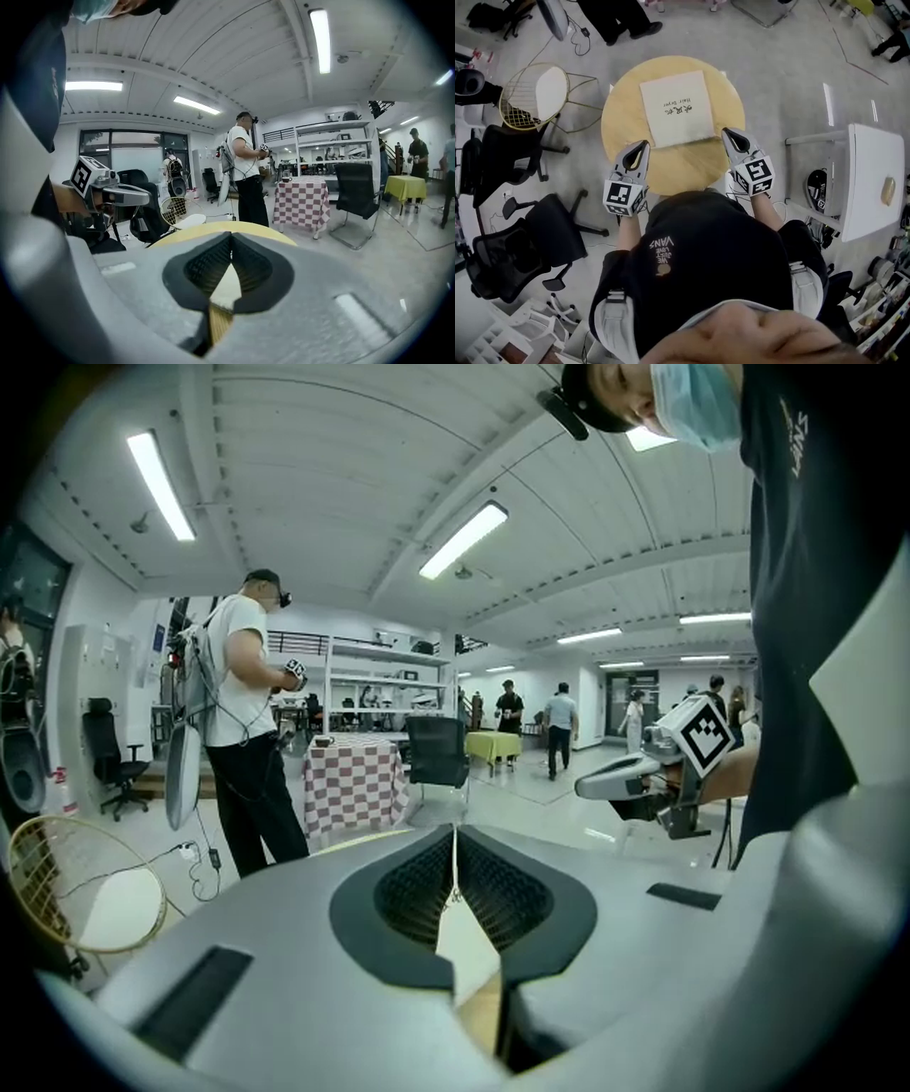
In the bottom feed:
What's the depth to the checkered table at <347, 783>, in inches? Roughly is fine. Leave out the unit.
56
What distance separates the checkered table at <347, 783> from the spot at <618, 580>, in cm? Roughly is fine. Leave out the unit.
436
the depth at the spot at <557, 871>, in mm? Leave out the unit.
62
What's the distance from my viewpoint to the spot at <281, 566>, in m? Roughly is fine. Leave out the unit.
2.18
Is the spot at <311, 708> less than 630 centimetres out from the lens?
yes
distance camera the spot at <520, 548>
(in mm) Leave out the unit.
2242
